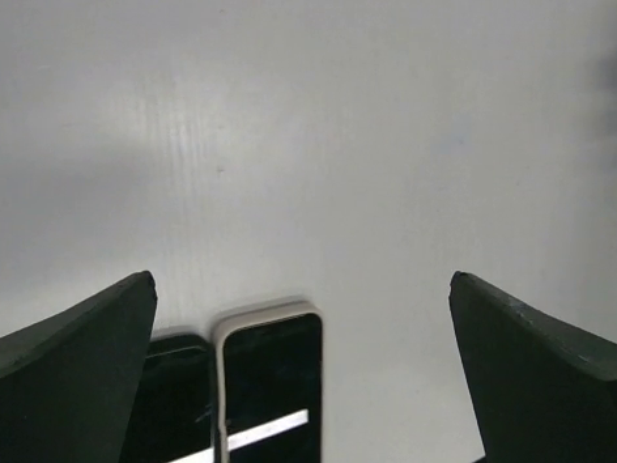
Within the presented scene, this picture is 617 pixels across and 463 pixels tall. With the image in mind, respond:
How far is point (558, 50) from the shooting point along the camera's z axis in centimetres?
40.5

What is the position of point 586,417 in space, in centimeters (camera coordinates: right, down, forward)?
(4.2, 2.8, 7.8)

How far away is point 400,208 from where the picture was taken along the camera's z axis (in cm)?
35.9

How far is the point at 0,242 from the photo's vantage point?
239 millimetres

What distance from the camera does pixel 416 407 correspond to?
418mm

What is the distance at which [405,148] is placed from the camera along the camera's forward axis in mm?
349

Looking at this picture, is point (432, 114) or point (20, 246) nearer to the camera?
point (20, 246)

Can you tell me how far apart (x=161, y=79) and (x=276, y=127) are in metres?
0.07

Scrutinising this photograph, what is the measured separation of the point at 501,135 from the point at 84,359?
1.193 feet

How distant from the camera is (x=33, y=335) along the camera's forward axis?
3.80 inches

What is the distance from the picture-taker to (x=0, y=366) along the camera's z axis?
0.266 ft

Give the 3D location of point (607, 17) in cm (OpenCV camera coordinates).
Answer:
(25.1, -18.0, 42.5)

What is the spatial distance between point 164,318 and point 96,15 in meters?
0.16

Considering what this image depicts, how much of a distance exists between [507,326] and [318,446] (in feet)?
0.94

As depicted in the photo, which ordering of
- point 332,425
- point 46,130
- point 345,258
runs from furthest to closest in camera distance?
point 332,425, point 345,258, point 46,130

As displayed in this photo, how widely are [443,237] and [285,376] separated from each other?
0.516ft

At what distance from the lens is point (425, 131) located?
0.35m

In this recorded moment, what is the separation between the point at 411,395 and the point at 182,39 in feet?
1.02

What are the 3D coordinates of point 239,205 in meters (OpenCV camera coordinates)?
(-0.040, -0.015, 0.297)

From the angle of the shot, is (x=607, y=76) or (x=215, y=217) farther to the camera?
(x=607, y=76)

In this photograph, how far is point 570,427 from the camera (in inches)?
3.23

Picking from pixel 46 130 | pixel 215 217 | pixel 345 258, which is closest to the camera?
pixel 46 130

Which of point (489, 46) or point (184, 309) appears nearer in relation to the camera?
point (184, 309)
